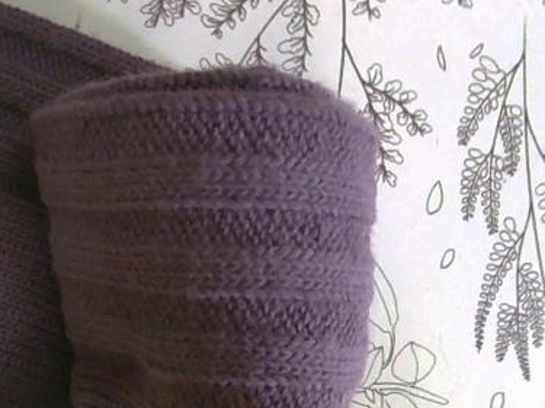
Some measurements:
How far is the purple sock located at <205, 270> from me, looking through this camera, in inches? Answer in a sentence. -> The distance between the lens and the purple sock located at <205, 270> is 2.7 inches.
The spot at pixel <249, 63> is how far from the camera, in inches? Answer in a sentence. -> The depth of the spot at pixel <249, 63> is 4.6 inches.
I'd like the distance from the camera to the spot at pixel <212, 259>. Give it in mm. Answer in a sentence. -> The spot at pixel <212, 259> is at a depth of 68 millimetres.
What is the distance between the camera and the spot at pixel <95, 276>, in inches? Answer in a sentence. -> The distance between the lens and the spot at pixel <95, 276> is 3.1 inches.
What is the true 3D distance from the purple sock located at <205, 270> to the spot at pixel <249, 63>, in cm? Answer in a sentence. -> Measured point to point, the purple sock located at <205, 270> and the spot at pixel <249, 63> are 6.1 centimetres apart.
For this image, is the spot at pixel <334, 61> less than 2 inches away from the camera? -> no
